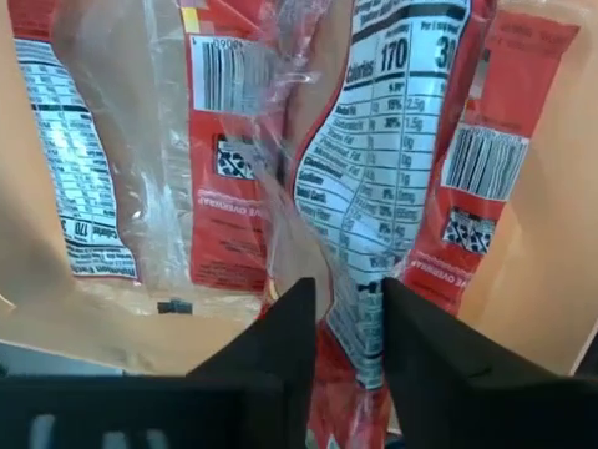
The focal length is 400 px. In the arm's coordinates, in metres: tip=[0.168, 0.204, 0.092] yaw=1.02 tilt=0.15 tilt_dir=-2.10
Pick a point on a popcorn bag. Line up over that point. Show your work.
Popcorn bag: pixel (374, 237)
Spot straight below the gripper: (349, 296)
Offset right in the picture: about 0.005 m
Offset up in the picture: about 0.020 m
Picture right, in the arm's axes = (cos(yaw), sin(yaw)) = (cos(1.02), sin(1.02)) = (0.523, 0.852)
Picture up, in the arm's axes = (-sin(yaw), cos(yaw)) = (-0.852, 0.523)
Move = offset right * picture right + offset up * picture up = 0.005 * (0.523, 0.852) + 0.020 * (-0.852, 0.523) = (-0.014, 0.015) m
New position = tip + move = (0.168, 0.204) + (-0.014, 0.015) = (0.154, 0.219) m
Distance to move = sqrt((-0.014)^2 + 0.015^2) = 0.021 m
Already lined up (within 0.02 m)? 0.021 >= 0.02, so no
